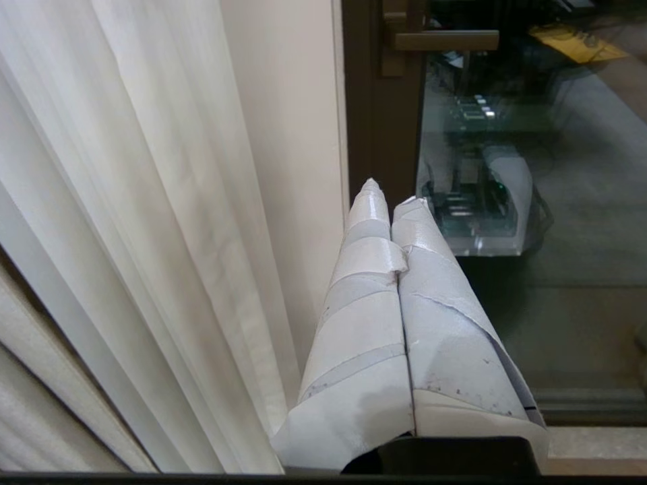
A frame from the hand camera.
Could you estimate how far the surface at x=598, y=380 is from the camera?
108.0 cm

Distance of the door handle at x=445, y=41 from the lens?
47.1 cm

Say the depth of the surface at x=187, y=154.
43.1 cm

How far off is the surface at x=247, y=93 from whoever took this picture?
50.3 cm

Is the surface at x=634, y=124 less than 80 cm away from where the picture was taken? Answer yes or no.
Yes

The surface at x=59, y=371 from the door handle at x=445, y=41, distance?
63.2 cm

